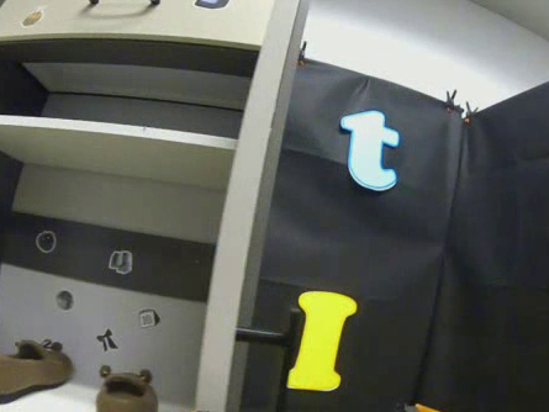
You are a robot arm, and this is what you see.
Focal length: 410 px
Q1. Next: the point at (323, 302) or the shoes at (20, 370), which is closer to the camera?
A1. the shoes at (20, 370)

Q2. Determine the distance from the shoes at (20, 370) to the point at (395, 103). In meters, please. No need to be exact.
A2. 1.25 meters

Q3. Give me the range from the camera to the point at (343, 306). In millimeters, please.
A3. 1035 millimeters

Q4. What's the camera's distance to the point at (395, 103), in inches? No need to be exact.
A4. 47 inches

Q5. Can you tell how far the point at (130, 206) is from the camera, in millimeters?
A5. 718 millimeters

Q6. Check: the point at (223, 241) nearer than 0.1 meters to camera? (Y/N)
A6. N

